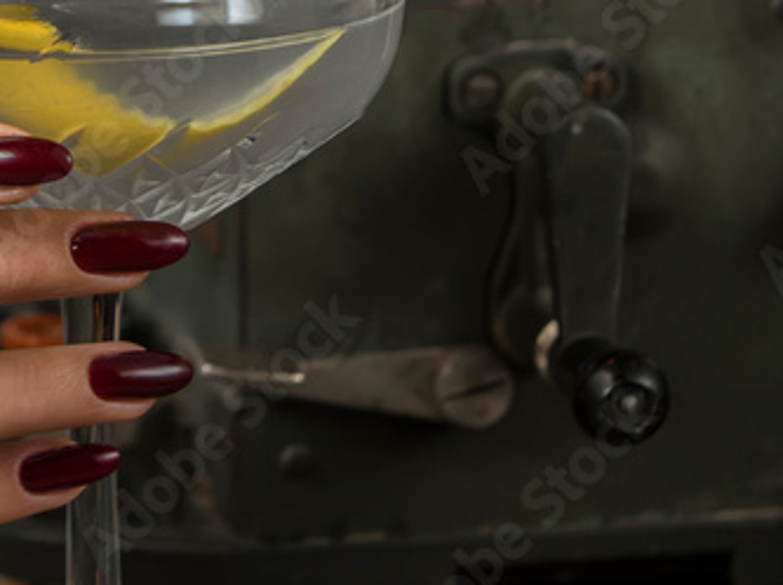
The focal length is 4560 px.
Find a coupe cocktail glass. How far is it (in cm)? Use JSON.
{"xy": [149, 130], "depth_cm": 67.5}
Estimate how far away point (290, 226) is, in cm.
77.6
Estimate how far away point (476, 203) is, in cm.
78.3
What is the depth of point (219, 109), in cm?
67.5
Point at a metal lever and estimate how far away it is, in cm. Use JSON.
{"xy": [574, 266], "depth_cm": 76.6}
